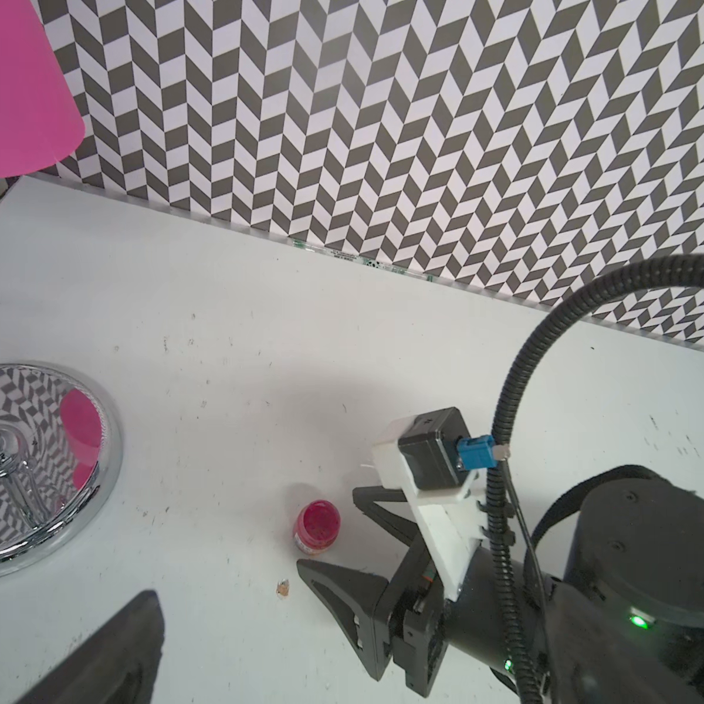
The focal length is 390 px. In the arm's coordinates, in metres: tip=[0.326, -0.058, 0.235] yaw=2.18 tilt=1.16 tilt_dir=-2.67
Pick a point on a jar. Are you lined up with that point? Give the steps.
Jar: at (317, 528)
Spot straight below the gripper: (241, 669)
Error right in the picture ≈ 0.048 m
Error up in the picture ≈ 0.087 m
Picture right, in the arm's axes = (cos(yaw), sin(yaw)) = (cos(2.18), sin(2.18)) = (-0.572, 0.820)
Picture up, in the arm's axes = (-sin(yaw), cos(yaw)) = (-0.820, -0.572)
Move = error right × picture right + error up × picture up = 0.048 × (-0.572, 0.820) + 0.087 × (-0.820, -0.572) = (-0.099, -0.010) m
New position = tip + move = (0.326, -0.058) + (-0.099, -0.010) = (0.227, -0.068) m
Length of the move = √((-0.099)² + (-0.010)²) = 0.100 m
Lined up (within 0.02 m)? 0.100 ≥ 0.02, so no
